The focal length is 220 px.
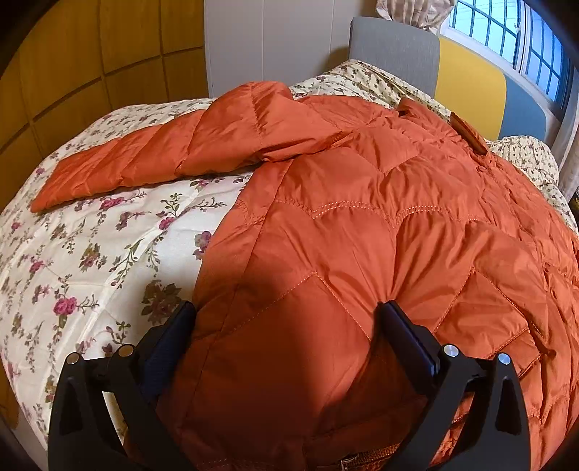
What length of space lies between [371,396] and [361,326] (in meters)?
0.03

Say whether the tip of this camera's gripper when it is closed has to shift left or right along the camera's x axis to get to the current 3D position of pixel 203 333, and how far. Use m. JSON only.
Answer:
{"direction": "left", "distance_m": 0.037}

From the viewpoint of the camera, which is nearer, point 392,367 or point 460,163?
point 392,367

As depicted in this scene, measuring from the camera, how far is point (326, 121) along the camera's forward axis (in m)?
0.18

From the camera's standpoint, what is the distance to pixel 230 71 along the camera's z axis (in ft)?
3.67

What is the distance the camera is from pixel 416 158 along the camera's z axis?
0.555 ft

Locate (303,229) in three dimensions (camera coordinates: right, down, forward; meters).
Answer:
(0.007, -0.007, 0.116)

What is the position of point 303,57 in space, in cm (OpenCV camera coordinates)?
(7.9, -104.5, 95.0)

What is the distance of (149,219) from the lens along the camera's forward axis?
156 millimetres

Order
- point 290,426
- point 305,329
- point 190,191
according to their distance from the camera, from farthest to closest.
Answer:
point 190,191, point 305,329, point 290,426

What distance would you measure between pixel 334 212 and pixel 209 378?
10.2 centimetres

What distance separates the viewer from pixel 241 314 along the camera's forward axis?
8.8 cm

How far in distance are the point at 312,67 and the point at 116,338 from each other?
4.572ft

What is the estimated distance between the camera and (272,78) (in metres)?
1.10

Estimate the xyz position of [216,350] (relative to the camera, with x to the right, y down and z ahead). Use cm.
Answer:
(-2.9, 4.3, 7.9)

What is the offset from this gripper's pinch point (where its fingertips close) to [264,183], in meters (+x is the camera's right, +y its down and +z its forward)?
(-0.016, -0.073, 0.012)

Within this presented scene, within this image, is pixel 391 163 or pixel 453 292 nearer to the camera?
pixel 453 292

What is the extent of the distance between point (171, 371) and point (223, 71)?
164.2cm

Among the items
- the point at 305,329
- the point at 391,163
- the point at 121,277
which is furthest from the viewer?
the point at 391,163

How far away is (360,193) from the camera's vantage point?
0.428 feet

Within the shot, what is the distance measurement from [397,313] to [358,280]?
2.4 cm

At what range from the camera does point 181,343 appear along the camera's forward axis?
3.27 inches

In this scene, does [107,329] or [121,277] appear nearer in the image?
[107,329]

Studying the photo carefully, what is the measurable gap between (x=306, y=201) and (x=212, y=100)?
370mm

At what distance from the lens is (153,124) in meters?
0.30

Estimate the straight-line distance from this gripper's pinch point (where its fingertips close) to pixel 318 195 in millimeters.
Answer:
65

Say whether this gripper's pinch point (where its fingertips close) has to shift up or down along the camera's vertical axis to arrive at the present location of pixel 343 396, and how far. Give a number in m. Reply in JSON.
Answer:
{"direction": "down", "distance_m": 0.028}
